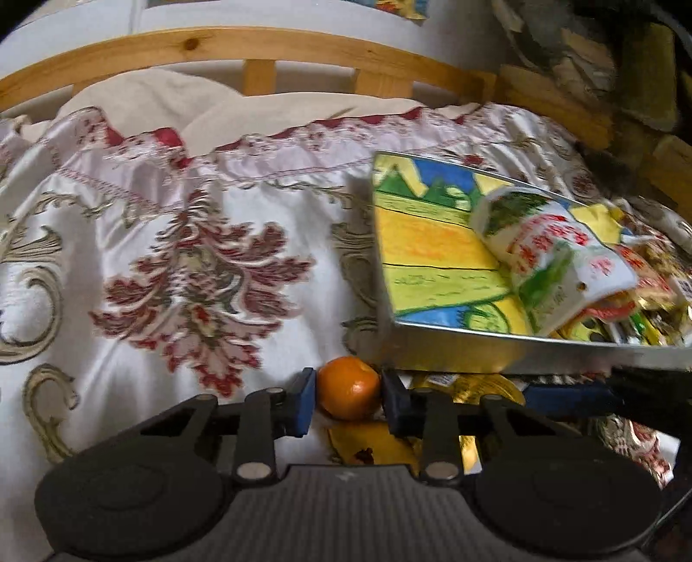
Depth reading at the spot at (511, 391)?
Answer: 15.3 cm
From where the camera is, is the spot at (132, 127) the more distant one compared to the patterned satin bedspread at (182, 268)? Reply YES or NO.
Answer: YES
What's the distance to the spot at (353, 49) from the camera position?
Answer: 40.7 cm
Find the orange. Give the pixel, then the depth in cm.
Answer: (348, 392), 13.6 cm
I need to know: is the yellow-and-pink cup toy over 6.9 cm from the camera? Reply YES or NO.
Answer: No yellow-and-pink cup toy in this image
